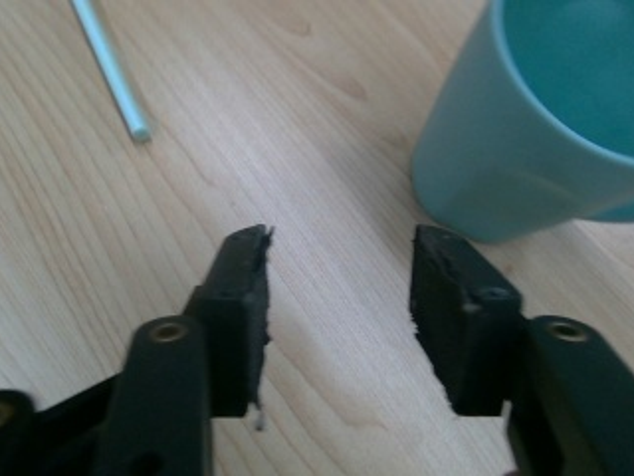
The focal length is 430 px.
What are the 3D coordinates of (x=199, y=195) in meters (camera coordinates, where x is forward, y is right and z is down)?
(0.205, -0.056, -0.020)

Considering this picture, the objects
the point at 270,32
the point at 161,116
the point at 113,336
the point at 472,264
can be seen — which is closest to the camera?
the point at 472,264

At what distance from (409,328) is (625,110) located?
125 millimetres

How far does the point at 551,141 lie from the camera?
0.395 feet

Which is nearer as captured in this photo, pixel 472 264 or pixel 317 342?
pixel 472 264

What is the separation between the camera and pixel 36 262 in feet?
0.617

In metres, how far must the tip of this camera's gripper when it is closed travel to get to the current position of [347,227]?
0.098

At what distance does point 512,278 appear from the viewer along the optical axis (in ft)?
0.693

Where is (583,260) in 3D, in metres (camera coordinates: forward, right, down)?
(0.219, 0.134, 0.011)

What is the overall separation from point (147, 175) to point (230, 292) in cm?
15.3

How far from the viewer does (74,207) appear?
0.645 feet

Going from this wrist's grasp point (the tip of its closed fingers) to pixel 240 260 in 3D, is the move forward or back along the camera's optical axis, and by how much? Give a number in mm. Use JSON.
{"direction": "back", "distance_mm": 28}

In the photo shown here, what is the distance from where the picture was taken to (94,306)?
0.610 feet

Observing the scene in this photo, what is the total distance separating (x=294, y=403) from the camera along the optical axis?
185mm

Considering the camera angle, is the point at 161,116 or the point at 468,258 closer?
the point at 468,258

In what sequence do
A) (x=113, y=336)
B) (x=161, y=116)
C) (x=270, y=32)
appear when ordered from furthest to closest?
1. (x=270, y=32)
2. (x=161, y=116)
3. (x=113, y=336)

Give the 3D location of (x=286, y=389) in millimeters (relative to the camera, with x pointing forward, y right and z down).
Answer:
(186, -13, 66)

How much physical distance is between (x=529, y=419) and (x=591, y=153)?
81 mm

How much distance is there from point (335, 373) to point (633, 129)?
0.155 meters

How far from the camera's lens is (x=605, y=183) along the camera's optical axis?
126 millimetres

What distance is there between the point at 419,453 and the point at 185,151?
17.5 centimetres

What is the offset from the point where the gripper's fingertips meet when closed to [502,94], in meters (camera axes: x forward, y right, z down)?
(0.013, 0.047, -0.048)

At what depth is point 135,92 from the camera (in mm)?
216

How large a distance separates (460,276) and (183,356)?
1.97 inches

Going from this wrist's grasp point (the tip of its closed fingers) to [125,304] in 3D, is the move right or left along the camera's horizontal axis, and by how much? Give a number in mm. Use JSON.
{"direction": "left", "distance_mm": 90}

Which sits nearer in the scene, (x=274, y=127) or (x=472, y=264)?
(x=472, y=264)

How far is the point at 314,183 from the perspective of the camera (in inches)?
8.39
